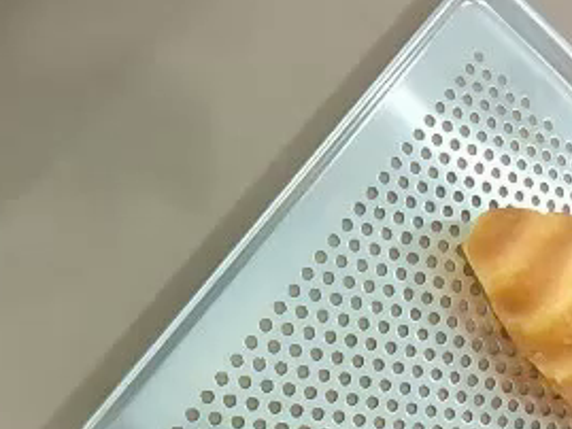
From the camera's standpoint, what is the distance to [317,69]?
0.294m

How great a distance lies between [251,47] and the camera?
0.946 ft

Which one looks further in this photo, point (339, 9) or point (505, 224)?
point (339, 9)

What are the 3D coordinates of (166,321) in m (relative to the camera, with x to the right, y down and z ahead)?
(-0.041, 0.037, 0.260)

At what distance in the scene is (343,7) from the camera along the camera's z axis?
303 millimetres

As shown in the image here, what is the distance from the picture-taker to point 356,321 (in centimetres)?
27.9

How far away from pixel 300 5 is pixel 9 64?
11.5cm

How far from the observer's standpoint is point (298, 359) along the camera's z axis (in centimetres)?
27.0

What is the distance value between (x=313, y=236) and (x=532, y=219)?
0.081 m

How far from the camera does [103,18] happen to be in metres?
0.275

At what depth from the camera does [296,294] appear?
0.897 feet

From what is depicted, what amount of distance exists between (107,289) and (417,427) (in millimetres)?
125

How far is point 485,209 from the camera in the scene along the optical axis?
30.3 centimetres

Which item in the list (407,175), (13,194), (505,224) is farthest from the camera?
(407,175)

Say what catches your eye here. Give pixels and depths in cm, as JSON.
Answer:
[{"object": "perforated metal tray", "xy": [394, 277], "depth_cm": 28.6}]

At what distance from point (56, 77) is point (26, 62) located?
0.041 ft

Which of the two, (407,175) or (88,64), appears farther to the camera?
(407,175)

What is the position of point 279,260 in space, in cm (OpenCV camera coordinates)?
(-0.2, 1.6, 27.3)
